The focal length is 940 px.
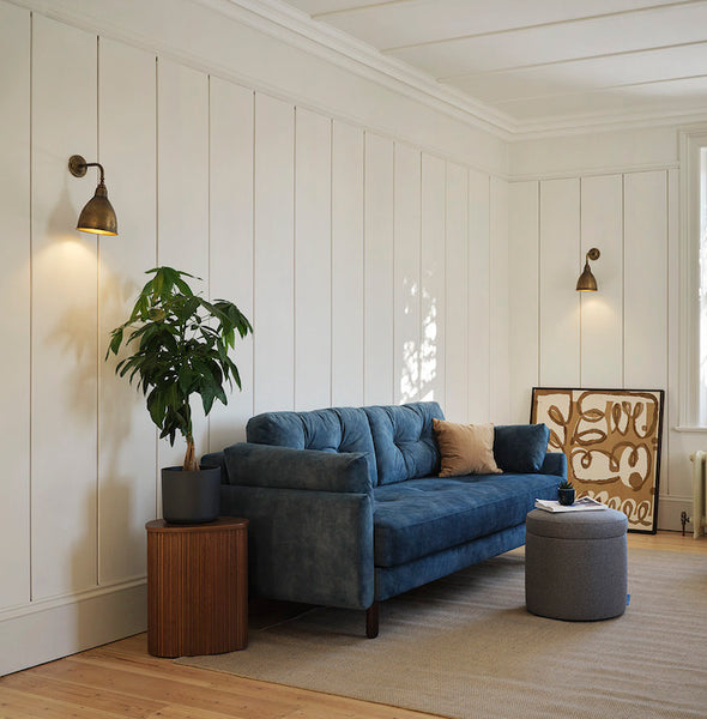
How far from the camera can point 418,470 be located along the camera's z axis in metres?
5.38

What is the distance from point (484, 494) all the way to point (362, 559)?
1.16 meters

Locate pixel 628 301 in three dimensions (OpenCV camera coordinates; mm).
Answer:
(2010, -425, 6840)

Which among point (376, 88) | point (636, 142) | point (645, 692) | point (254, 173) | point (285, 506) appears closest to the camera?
point (645, 692)

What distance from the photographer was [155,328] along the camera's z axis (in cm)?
368

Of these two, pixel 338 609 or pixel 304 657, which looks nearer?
pixel 304 657

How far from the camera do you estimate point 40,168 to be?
3.65 meters

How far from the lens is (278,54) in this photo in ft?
16.1

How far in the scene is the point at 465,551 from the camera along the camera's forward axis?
15.0 feet

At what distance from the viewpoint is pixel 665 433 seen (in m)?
6.66

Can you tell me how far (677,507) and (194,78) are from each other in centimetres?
443

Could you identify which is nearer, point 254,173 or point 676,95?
point 254,173

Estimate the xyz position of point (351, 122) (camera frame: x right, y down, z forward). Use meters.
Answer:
(-0.01, -1.38, 5.48)

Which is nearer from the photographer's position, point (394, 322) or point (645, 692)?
point (645, 692)

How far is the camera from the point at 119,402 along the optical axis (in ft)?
13.1

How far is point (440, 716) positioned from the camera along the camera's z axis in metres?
3.08

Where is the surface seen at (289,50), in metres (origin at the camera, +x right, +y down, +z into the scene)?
(-0.34, -1.64, 4.97)

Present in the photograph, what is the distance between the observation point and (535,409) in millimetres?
7102

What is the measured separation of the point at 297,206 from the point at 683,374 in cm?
321

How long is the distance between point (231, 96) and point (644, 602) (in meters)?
3.19

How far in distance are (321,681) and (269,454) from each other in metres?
1.05

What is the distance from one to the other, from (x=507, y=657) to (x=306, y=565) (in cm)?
89

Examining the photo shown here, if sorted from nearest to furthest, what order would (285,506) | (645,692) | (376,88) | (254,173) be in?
(645,692), (285,506), (254,173), (376,88)
